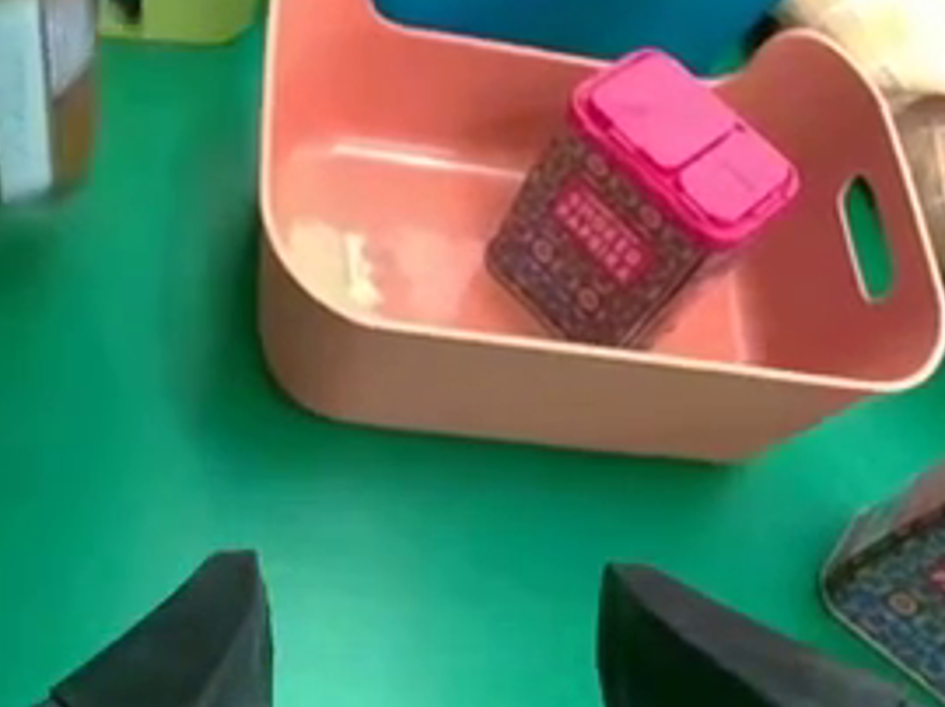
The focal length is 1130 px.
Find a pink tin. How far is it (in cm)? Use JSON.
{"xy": [656, 187], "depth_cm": 32.8}
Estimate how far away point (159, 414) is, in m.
0.350
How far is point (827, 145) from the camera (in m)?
0.387
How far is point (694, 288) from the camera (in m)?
0.355
